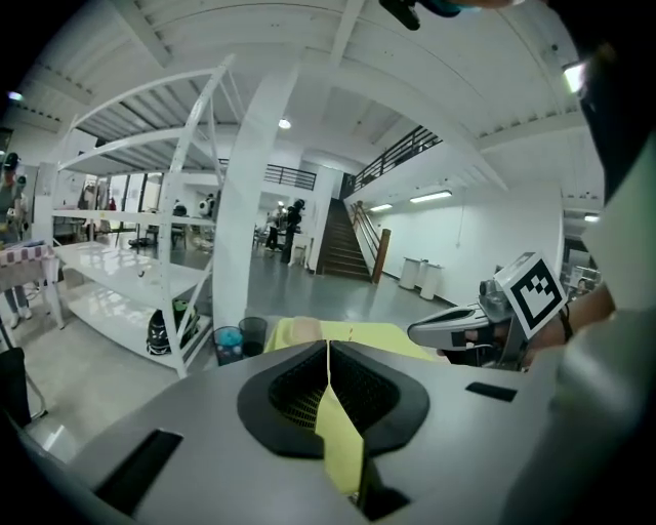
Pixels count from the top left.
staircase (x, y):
(343, 245)
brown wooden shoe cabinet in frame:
no
